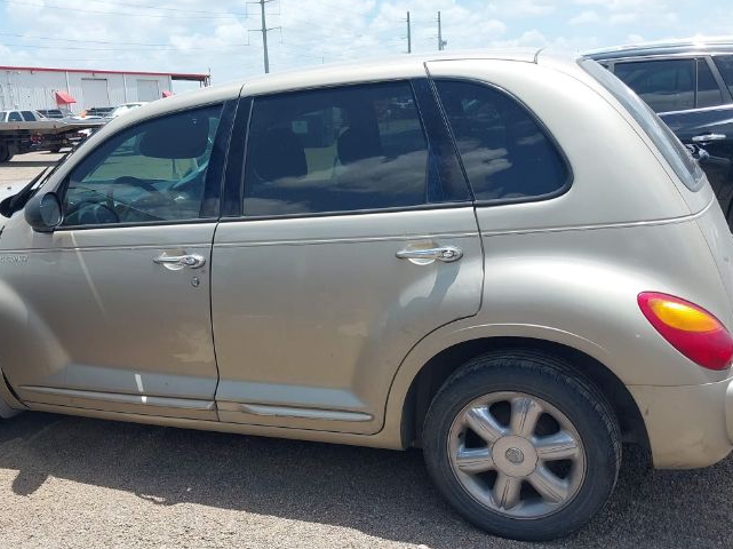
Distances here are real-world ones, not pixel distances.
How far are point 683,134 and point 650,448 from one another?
481 centimetres

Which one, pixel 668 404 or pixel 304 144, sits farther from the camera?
pixel 304 144

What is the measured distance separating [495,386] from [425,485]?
82 cm

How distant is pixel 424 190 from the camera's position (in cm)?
294

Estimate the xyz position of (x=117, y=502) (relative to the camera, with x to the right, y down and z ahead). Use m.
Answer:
(-1.12, 1.03, 3.34)

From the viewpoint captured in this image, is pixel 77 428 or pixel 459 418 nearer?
pixel 459 418

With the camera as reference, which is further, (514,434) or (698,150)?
(698,150)

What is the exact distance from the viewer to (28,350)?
3.62 metres

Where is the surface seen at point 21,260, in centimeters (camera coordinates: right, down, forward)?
(-166, -7, 360)

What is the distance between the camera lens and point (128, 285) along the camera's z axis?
11.0 ft

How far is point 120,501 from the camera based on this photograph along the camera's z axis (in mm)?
3349

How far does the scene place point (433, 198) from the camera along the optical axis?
115 inches

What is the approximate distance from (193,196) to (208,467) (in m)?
1.33

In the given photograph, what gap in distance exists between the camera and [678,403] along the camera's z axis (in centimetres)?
263

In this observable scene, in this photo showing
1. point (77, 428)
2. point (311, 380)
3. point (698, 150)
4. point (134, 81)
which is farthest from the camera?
point (134, 81)

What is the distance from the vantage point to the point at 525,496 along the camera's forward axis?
295cm

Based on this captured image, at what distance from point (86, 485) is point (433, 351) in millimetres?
1847

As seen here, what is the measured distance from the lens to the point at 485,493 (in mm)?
2961

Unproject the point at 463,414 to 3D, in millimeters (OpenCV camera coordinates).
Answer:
(374, 540, 2896)

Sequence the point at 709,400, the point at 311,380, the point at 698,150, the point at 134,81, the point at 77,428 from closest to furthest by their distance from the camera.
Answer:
the point at 709,400, the point at 311,380, the point at 77,428, the point at 698,150, the point at 134,81

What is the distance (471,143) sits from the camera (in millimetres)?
2920

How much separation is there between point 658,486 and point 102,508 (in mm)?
2434

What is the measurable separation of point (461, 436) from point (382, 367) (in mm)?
410
